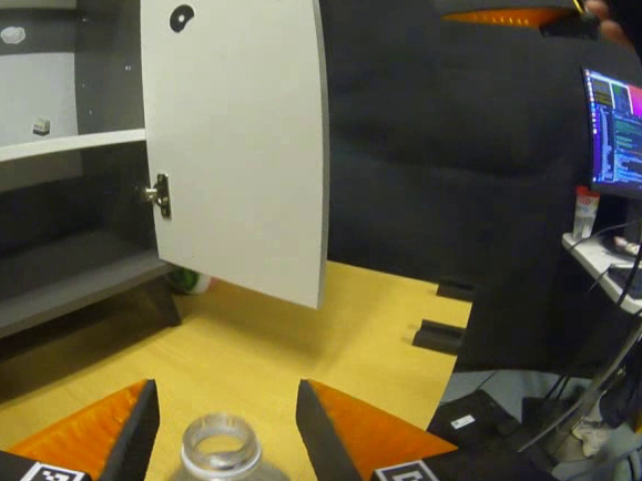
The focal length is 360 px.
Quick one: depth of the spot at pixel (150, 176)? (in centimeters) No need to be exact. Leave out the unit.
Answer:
39
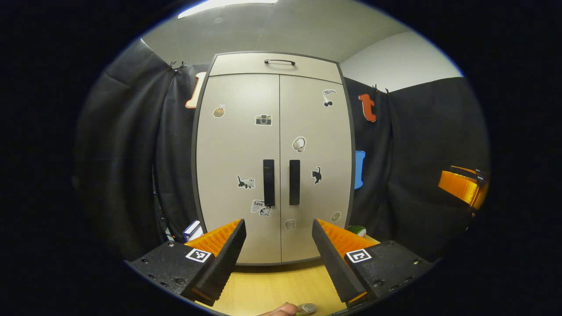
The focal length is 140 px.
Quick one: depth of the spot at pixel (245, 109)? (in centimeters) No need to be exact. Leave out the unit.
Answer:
38
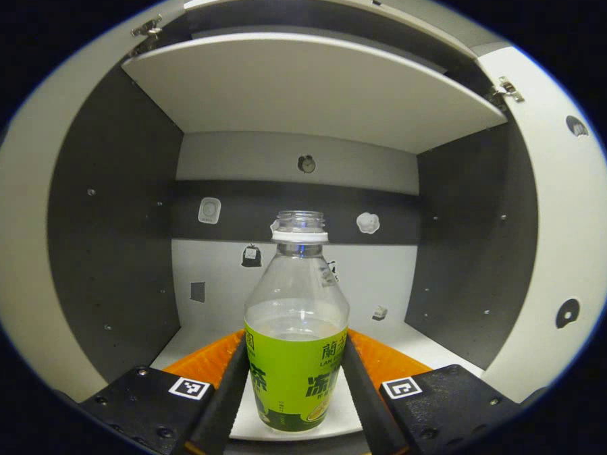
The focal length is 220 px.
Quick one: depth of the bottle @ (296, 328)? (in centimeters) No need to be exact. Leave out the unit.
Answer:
9
